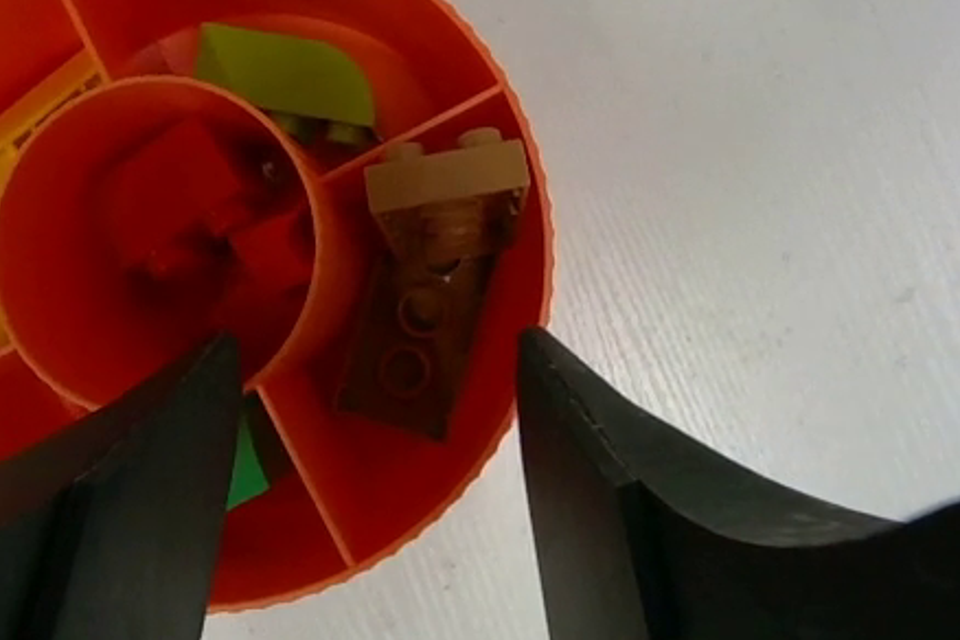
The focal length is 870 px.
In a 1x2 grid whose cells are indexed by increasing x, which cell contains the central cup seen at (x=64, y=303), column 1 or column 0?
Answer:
column 0
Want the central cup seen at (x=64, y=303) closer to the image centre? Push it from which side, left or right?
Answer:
left
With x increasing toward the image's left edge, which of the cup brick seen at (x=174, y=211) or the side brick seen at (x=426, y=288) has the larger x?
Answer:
the cup brick
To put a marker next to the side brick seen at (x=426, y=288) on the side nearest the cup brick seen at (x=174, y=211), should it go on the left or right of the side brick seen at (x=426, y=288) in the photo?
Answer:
left
